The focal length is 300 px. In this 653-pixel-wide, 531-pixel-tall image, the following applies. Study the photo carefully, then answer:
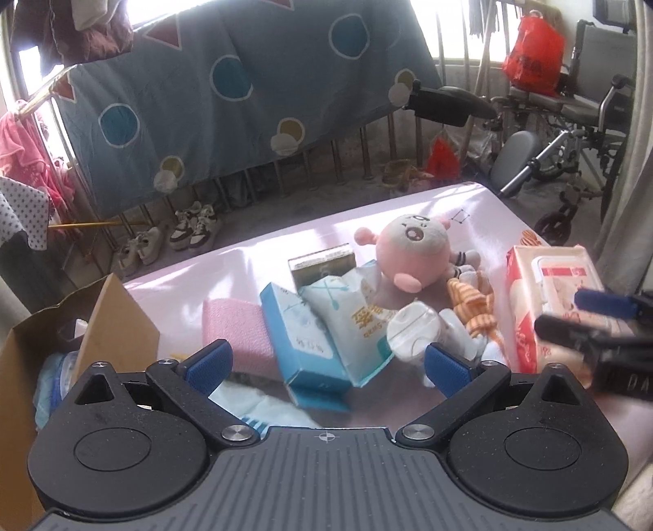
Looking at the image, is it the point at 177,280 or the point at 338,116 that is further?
the point at 338,116

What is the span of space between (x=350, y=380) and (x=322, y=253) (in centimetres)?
14.8

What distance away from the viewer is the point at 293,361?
0.774 ft

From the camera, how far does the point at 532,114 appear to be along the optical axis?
38.98 inches

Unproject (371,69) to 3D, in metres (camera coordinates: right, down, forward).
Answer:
(0.194, -0.878, 1.117)

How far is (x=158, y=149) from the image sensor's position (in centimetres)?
114.6

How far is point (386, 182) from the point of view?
1.197 m

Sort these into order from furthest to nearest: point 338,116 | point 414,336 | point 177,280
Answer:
point 338,116, point 177,280, point 414,336

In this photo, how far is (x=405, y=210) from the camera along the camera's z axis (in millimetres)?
480

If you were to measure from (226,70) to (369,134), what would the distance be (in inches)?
29.13

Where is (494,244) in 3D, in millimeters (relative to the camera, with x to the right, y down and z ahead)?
(236, -38, 385)

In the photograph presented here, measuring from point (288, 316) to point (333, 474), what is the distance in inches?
9.23

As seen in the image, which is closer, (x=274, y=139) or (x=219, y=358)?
(x=219, y=358)

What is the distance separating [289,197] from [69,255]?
1.251 meters

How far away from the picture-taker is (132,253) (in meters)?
1.248

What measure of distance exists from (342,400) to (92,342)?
0.252 metres

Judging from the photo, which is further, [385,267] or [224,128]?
[224,128]

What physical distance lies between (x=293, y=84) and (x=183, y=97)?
46.9cm

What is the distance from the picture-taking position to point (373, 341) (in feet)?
0.897

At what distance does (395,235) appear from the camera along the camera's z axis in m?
0.327

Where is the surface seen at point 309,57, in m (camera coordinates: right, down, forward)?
(-0.071, -0.883, 1.041)

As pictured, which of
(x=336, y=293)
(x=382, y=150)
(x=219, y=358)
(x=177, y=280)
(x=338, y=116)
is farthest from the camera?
(x=382, y=150)

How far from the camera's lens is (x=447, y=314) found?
283mm
